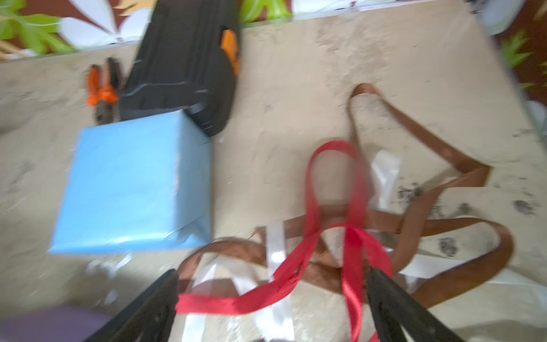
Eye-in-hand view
Query: Sweeping across the picture rightward, which of the white ribbon seen at x=276, y=246 or the brown ribbon seen at x=444, y=223 gets touched first?
Result: The white ribbon.
Query: If the wrist camera were remounted upside down, on which side of the brown ribbon seen at x=444, y=223 would the gripper show up in its photos, left or right?
Result: Right.
